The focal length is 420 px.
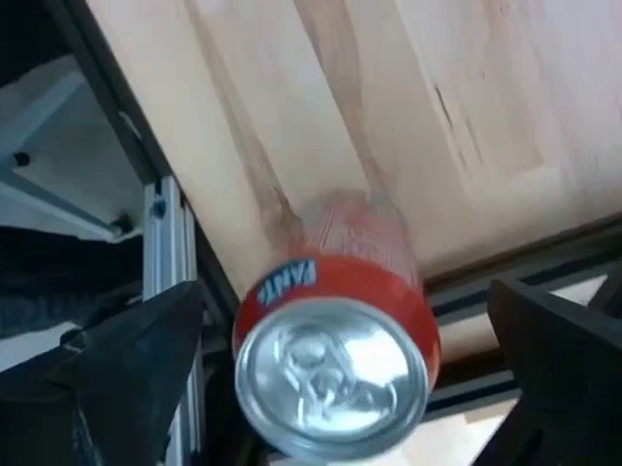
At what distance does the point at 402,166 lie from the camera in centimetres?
21.7

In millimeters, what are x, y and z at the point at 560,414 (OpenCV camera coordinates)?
(49, 36, 81)

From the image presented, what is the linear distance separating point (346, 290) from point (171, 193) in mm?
152

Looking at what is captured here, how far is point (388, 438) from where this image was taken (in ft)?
0.405

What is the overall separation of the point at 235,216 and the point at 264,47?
0.299 ft

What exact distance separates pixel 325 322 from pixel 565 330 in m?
0.059

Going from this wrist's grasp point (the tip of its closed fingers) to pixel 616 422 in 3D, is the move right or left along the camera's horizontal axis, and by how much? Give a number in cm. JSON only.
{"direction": "right", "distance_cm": 3.8}

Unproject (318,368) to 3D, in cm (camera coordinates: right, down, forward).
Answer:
(0.2, 3.8, 11.9)

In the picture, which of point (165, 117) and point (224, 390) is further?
point (165, 117)

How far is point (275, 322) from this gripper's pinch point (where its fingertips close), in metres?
0.025

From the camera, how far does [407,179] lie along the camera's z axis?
8.61 inches

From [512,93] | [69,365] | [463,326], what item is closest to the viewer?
[69,365]

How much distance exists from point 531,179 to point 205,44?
179mm

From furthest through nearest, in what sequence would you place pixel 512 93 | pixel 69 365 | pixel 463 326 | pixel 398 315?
pixel 463 326 > pixel 512 93 > pixel 398 315 > pixel 69 365

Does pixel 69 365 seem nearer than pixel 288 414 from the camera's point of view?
Yes

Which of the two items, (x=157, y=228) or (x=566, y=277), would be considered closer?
(x=566, y=277)

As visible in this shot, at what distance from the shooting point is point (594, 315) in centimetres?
8.2

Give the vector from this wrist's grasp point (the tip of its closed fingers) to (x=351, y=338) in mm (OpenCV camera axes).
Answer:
(-1, 11, 7)

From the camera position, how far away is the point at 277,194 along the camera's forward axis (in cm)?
23.3

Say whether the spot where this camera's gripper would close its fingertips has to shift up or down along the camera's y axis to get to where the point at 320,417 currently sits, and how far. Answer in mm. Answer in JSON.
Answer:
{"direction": "down", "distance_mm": 36}

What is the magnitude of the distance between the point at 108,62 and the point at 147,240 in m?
0.097

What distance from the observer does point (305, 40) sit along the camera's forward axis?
0.676 ft

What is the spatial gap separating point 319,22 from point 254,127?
61 mm

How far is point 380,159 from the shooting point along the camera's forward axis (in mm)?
218

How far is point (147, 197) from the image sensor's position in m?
0.241

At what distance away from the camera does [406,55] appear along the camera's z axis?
0.201 meters

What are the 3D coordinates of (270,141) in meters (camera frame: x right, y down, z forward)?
(-0.022, -0.049, 0.224)
